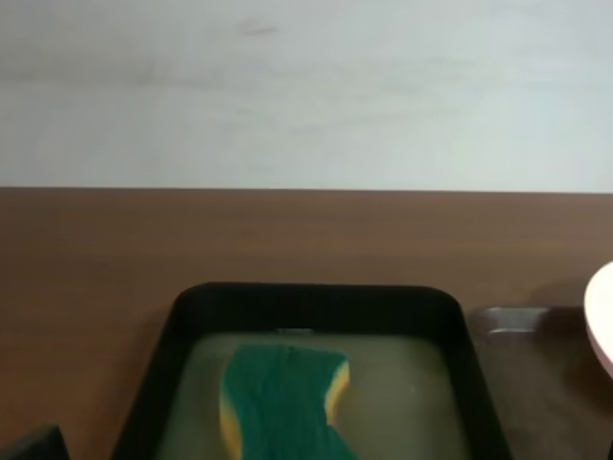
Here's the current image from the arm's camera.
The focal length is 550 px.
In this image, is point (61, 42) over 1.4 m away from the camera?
No
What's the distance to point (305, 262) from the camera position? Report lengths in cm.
About 48.9 cm from the camera.
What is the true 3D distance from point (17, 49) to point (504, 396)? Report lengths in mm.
It comes to 557 mm.
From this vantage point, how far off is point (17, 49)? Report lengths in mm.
Its depth is about 575 mm.
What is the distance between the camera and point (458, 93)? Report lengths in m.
It's 0.587 m away.
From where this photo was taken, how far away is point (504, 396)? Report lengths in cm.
Roughly 33.5 cm.
